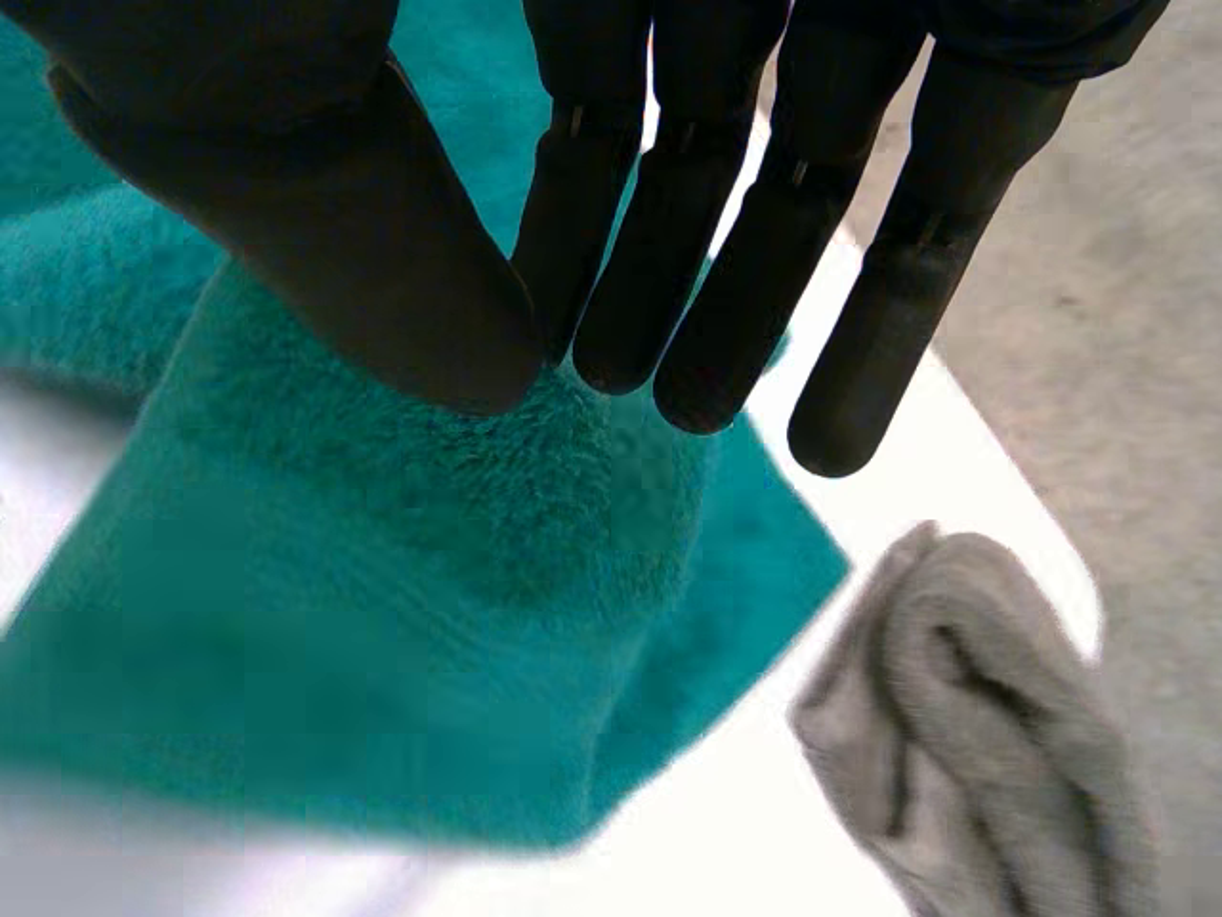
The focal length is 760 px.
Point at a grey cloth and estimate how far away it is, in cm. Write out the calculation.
Location: (965, 749)
Endpoints: (853, 835), (1093, 685)
Span in the image = √((1093 − 853)² + (835 − 685)²) = 283 px
True span ≈ 11.9 cm
Depth = focal length × true span / span in the image = 760 × 11.9 / 283 = 32.0 cm
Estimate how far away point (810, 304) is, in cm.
54.4
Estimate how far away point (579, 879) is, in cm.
24.2
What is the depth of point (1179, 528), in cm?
60.8
